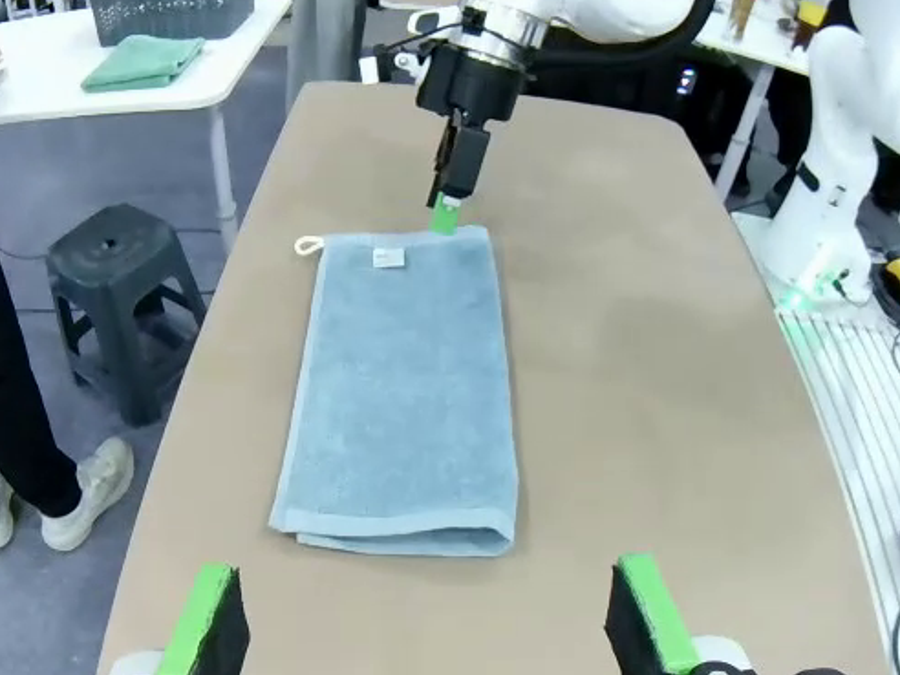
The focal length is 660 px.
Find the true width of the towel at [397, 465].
7.0in.
